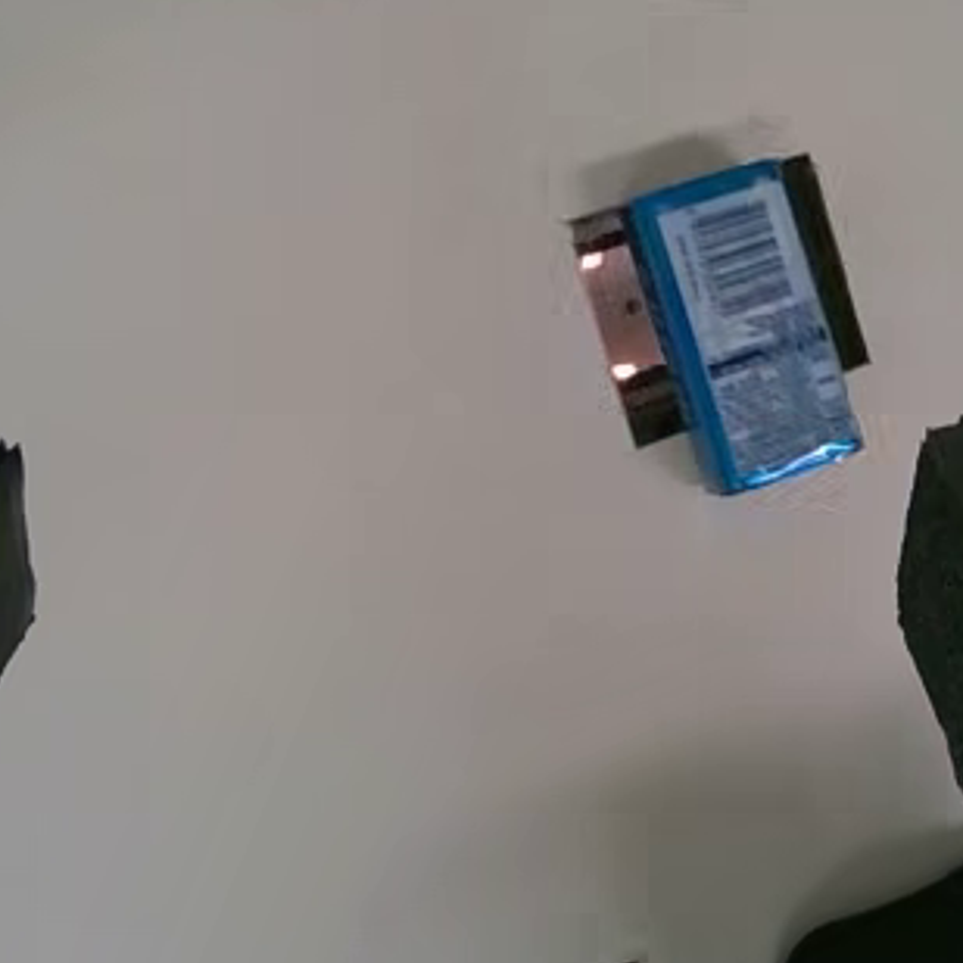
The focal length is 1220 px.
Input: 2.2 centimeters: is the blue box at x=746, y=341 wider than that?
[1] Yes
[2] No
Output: [1]
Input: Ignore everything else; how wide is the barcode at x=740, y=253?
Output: 2 centimeters
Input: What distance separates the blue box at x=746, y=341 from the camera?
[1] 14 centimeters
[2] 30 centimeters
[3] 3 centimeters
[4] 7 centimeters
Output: [2]
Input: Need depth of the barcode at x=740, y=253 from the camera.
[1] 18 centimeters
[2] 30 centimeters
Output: [2]
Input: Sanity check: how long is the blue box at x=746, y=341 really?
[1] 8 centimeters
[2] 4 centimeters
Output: [1]
